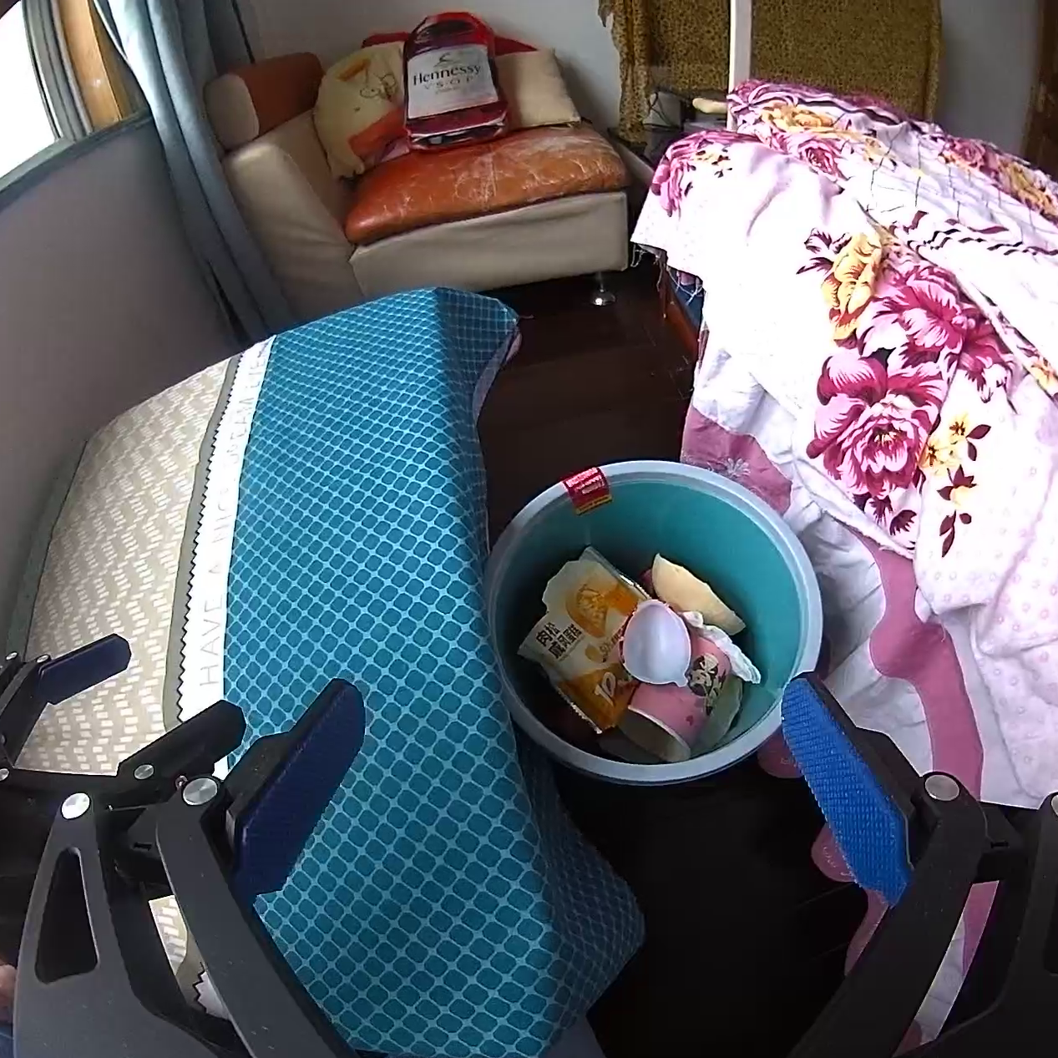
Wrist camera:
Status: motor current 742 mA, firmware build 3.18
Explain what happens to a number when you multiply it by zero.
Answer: Any number multiplied by zero becomes zero.
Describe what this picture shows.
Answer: A two-jawed gripper with blue pads reaches toward a teal bin of trash on a dark floor, between a blue patterned cover and a floral bedspread, with a leather seat holding cushions behind.
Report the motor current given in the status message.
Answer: 742 mA
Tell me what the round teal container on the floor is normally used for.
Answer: Holding trash
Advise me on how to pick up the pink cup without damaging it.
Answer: Grip it gently to avoid crushing it
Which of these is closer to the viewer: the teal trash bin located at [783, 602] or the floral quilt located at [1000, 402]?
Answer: the floral quilt
